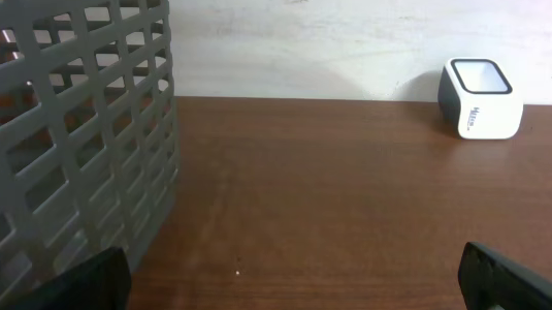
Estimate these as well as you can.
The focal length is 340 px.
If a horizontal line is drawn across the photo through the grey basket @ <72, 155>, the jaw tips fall below it.
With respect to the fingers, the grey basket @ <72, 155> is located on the left.
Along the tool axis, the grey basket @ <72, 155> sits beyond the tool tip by 8.8 cm.
